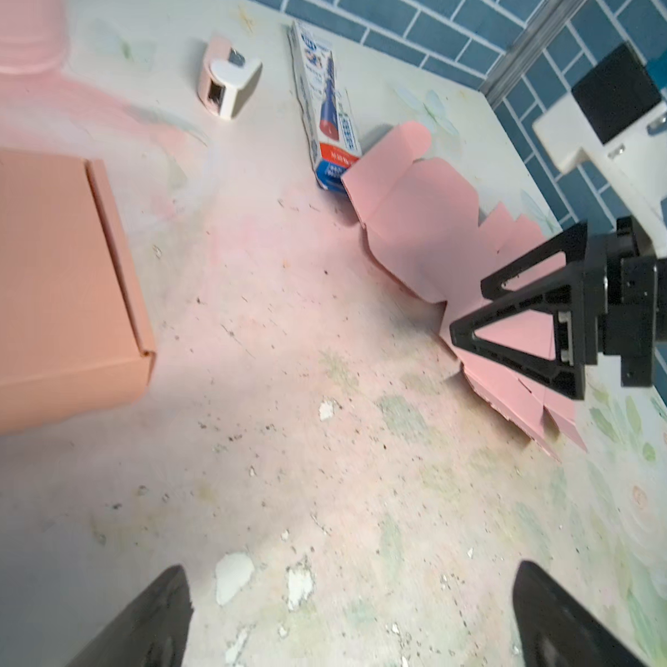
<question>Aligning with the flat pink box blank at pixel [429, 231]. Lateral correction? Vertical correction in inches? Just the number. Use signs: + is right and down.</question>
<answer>[3.6, -1.1]</answer>
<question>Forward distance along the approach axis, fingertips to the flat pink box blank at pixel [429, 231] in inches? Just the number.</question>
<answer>13.8</answer>
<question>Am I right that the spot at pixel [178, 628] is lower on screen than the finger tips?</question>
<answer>yes</answer>
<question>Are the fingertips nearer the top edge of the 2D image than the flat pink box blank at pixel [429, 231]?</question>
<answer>no</answer>
